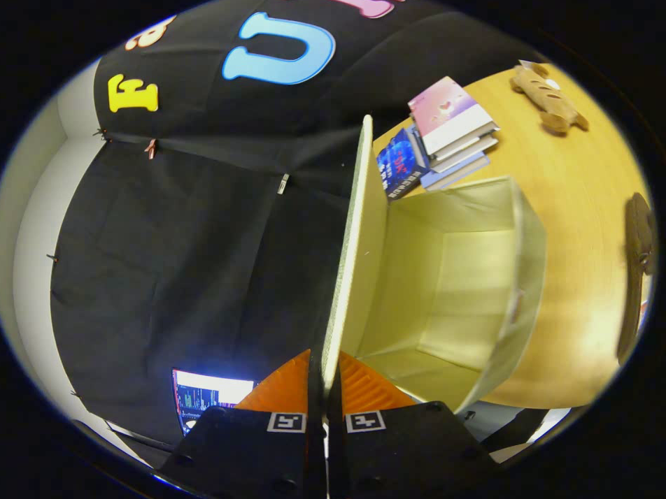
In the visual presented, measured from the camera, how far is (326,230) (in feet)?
3.488

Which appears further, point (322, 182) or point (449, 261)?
point (322, 182)

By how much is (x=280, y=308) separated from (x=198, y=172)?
31.97 inches

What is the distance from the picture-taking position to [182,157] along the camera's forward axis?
0.836 metres

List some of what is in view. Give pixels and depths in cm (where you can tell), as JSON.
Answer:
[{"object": "wooden table", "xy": [578, 228]}, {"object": "storage box", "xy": [466, 277], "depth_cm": 36.0}]

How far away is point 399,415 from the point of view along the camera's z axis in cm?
6.1

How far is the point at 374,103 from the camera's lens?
0.600m

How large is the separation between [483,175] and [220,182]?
98.7 cm

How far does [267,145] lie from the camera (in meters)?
0.874

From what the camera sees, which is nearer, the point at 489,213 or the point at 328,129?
the point at 489,213

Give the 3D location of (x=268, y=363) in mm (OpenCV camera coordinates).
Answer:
(-287, 587, 889)

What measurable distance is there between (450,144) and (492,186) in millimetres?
191

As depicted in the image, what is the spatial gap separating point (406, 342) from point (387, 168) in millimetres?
507

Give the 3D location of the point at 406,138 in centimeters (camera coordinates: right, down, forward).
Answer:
(19.1, -33.0, 50.4)

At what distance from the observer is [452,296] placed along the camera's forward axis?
0.376 metres

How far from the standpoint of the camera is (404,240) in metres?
0.362

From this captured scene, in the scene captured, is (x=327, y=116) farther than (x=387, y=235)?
Yes

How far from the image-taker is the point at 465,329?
0.323 metres
